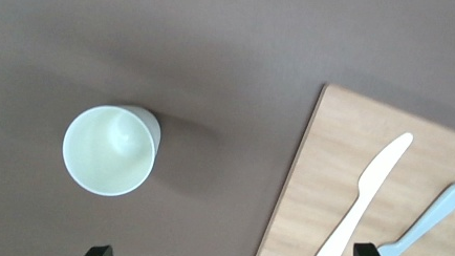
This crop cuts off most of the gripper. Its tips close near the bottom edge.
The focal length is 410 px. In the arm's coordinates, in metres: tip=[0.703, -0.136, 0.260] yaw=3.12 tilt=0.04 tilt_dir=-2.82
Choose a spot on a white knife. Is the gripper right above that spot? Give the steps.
White knife: pixel (375, 173)
Going straight down, the gripper lands at: (237, 134)
Offset right in the image ≈ 0.142 m
Offset up in the image ≈ -0.042 m
Image right, in the arm's axes = (cos(yaw), sin(yaw)) = (cos(3.12), sin(3.12)) = (-1.000, 0.022)
Image up, in the arm's axes = (-sin(yaw), cos(yaw)) = (-0.022, -1.000)
Move = offset right × image right + offset up × image up = 0.142 × (-1.000, 0.022) + (-0.042) × (-0.022, -1.000) = (-0.141, 0.045) m
Target = tip + move = (0.703, -0.136) + (-0.141, 0.045) = (0.562, -0.091) m
Distance to move = √((-0.141)² + 0.045²) = 0.148 m
Lined up (within 0.02 m)? 0.148 ≥ 0.02, so no
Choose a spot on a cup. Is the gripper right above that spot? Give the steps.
Cup: pixel (112, 142)
Going straight down, the gripper lands at: (237, 134)
Offset right in the image ≈ -0.126 m
Offset up in the image ≈ -0.004 m
Image right, in the arm's axes = (cos(yaw), sin(yaw)) = (cos(3.12), sin(3.12)) = (-1.000, 0.022)
Image up, in the arm's axes = (-sin(yaw), cos(yaw)) = (-0.022, -1.000)
Move = offset right × image right + offset up × image up = -0.126 × (-1.000, 0.022) + (-0.004) × (-0.022, -1.000) = (0.126, 0.001) m
Target = tip + move = (0.703, -0.136) + (0.126, 0.001) = (0.829, -0.135) m
Distance to move = √(0.126² + 0.001²) = 0.126 m
Lined up (within 0.02 m)? 0.126 ≥ 0.02, so no
